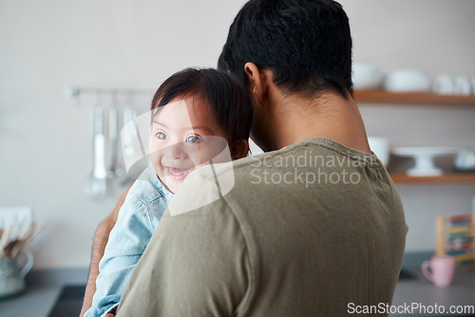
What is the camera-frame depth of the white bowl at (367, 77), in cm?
207.8
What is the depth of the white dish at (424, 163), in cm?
216.8
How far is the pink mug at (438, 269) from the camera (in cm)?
194.5
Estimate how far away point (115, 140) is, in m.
2.02
